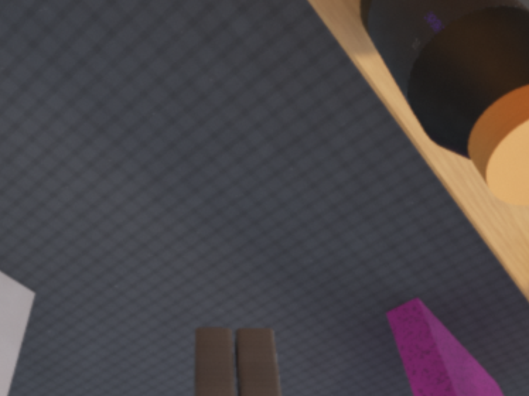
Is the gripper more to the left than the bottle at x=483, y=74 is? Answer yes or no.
yes
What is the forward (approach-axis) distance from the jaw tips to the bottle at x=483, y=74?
About 5.5 centimetres along the axis.
